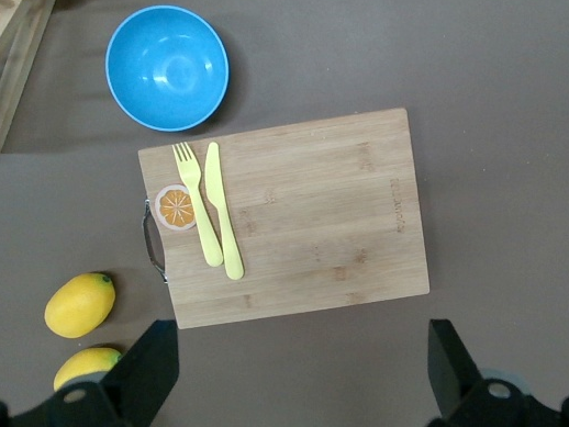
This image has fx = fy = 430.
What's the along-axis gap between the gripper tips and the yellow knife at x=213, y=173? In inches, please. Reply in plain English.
Along where the gripper points, the separation between its tips and the yellow knife at x=213, y=173 is 13.9 inches.
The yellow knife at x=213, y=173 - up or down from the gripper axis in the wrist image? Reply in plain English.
Going by the hand-eye camera, the hand must shift toward the yellow knife at x=213, y=173 up.
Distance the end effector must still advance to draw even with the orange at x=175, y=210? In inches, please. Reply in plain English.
Projected onto the approach axis, the distance from the fingertips to the orange at x=175, y=210 comes to 14.0 inches.
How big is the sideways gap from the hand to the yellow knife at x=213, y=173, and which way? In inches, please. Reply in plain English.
Measured left/right from the fingertips, the yellow knife at x=213, y=173 sits 5.2 inches left.
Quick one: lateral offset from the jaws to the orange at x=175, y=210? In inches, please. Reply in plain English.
Lining my fingers up with the orange at x=175, y=210 takes a sideways move of 7.1 inches left.
